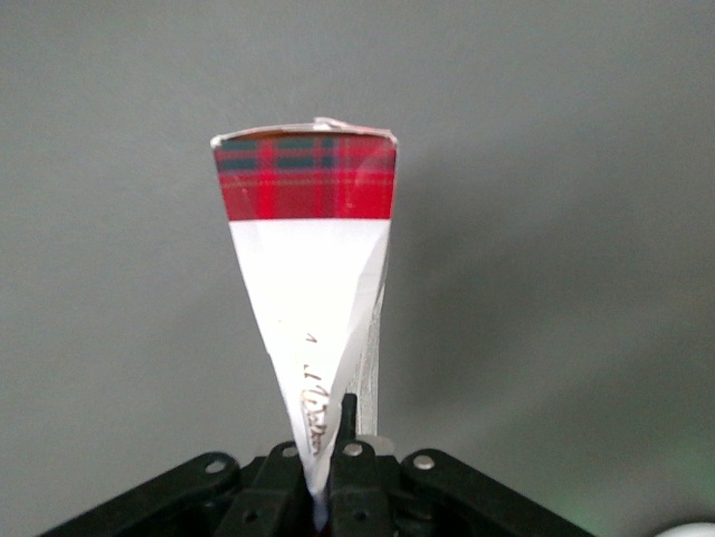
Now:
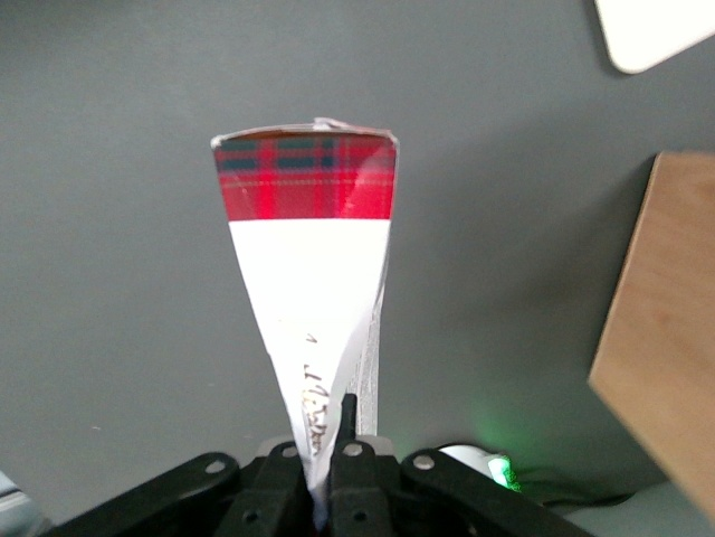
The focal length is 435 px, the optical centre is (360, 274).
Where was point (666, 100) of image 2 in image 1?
out of view
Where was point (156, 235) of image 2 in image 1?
[208, 238]
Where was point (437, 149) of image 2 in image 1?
[641, 33]
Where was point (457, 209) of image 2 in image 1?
[676, 131]
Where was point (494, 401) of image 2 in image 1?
out of view
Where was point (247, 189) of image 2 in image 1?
moved
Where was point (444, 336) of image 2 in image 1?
[662, 345]
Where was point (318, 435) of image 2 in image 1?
moved
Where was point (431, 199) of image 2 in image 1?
[634, 120]
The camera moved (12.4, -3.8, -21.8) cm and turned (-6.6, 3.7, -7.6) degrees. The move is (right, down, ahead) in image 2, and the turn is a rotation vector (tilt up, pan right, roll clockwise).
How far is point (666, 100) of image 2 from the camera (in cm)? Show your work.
Same point in image 1: out of view, so can't triangulate
Depth ≈ 52.9 cm
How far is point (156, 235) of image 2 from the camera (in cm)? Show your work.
Same point in image 1: (208, 238)
Lens distortion: small
With the camera's turn undone = (208, 238) rotated by (6.6, -3.7, 7.6) degrees = (182, 163)
Disparity in y = 163 - 235 = -72 px
Pixels from centre = 163 - 274 = -111 px
Depth = (focal length × move down - pixels from centre × move ahead) / disparity = (435 × (-3.8) - (-111) × (-21.8)) / (-72) = (-1653 - 2419.8) / (-72) = -4072.8 / (-72) = 56.6 cm
